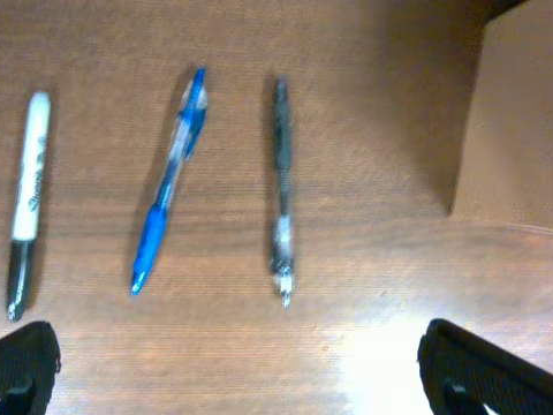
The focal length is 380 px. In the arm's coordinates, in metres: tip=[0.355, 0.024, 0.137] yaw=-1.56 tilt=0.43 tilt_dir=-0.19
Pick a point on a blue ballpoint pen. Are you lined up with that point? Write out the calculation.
Blue ballpoint pen: at (191, 117)
Where the gripper would land: (222, 252)
Gap right in the image ~ -0.020 m
Gap up in the image ~ 0.083 m
Image right, in the arm's axes = (cos(yaw), sin(yaw)) = (cos(-1.56), sin(-1.56)) = (0.011, -1.000)
Image up, in the arm's axes = (-sin(yaw), cos(yaw)) = (1.000, 0.011)
Move = gap right * image right + gap up * image up = -0.020 * (0.011, -1.000) + 0.083 * (1.000, 0.011) = (0.083, 0.021) m
Goal = tip + move = (0.355, 0.024) + (0.083, 0.021) = (0.438, 0.045) m
Distance to move = sqrt(0.083**2 + 0.021**2) = 0.086 m
Lined up (within 0.02 m)? 0.086 >= 0.02, so no
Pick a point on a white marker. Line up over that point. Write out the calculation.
White marker: at (38, 114)
Where the gripper would land: (222, 252)
Gap right in the image ~ -0.109 m
Gap up in the image ~ 0.082 m
Image right, in the arm's axes = (cos(yaw), sin(yaw)) = (cos(-1.56), sin(-1.56)) = (0.011, -1.000)
Image up, in the arm's axes = (-sin(yaw), cos(yaw)) = (1.000, 0.011)
Move = gap right * image right + gap up * image up = -0.109 * (0.011, -1.000) + 0.082 * (1.000, 0.011) = (0.081, 0.110) m
Goal = tip + move = (0.355, 0.024) + (0.081, 0.110) = (0.436, 0.134) m
Distance to move = sqrt(0.081**2 + 0.110**2) = 0.137 m
Lined up already (within 0.02 m)? 0.137 >= 0.02, so no
